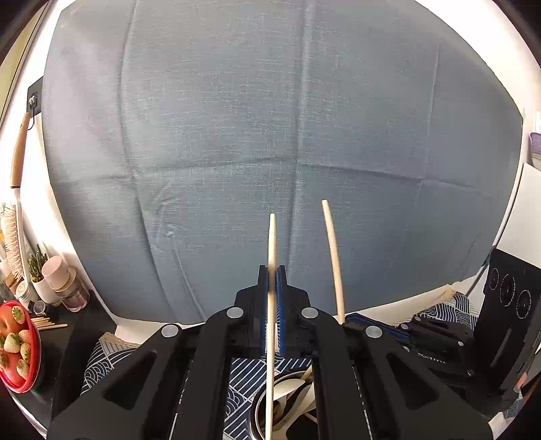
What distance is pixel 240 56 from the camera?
160 mm

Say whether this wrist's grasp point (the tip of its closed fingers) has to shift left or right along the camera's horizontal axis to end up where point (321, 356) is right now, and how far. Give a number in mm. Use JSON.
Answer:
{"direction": "right", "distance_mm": 17}

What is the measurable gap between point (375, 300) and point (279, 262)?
0.855 feet

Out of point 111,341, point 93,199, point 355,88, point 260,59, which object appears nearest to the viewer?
point 260,59

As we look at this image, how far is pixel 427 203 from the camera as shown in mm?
272

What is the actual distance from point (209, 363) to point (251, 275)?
24.7cm

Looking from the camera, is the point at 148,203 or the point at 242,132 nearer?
the point at 242,132

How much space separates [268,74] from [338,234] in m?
0.217

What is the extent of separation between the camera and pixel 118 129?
0.174 m

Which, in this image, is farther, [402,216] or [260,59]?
[402,216]

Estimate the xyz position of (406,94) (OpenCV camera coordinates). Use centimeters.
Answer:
(17.9, -16.4, 19.0)

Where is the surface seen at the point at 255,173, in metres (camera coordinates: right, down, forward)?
(-0.015, -0.050, 0.221)

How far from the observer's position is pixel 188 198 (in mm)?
227

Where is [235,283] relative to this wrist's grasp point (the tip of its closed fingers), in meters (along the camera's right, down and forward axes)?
(-0.052, 0.060, 0.170)

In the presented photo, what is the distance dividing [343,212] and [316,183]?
5.8 centimetres

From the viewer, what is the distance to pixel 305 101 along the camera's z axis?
0.627 ft

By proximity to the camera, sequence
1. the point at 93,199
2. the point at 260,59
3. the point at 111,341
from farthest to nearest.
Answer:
the point at 111,341
the point at 93,199
the point at 260,59

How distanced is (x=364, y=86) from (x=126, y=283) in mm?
456

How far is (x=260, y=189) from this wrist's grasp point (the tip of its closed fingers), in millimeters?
122

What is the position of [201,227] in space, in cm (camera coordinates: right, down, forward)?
(-8.4, 1.0, 24.8)

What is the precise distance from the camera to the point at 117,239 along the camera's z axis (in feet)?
0.805

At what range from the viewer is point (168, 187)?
0.715ft

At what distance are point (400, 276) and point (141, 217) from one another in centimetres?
46.5

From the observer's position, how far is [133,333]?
0.341 m

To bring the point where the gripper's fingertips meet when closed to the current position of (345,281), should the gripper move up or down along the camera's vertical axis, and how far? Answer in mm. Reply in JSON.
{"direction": "down", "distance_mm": 71}

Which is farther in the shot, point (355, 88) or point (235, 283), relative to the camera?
point (235, 283)

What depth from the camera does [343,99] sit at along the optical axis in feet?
0.632
